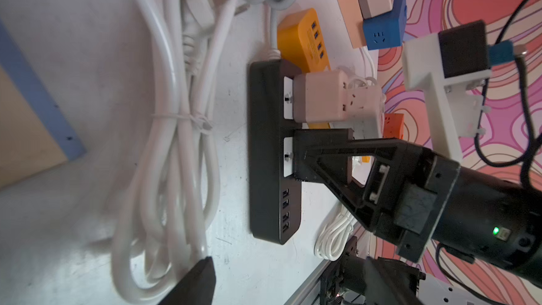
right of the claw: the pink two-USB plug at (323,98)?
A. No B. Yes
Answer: B. Yes
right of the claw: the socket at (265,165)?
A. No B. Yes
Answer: A. No
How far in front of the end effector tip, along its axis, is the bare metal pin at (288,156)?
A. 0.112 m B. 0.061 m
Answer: A. 0.112 m
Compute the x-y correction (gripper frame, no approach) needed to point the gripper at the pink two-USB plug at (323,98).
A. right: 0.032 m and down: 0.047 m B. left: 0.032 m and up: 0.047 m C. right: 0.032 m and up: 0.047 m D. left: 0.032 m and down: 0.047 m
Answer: C. right: 0.032 m and up: 0.047 m
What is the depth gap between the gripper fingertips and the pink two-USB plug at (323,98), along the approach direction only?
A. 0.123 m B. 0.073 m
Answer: A. 0.123 m
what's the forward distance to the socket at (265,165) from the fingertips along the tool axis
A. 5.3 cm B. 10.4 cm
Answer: B. 10.4 cm
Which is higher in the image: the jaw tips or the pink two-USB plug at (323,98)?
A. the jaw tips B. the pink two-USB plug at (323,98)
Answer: B. the pink two-USB plug at (323,98)
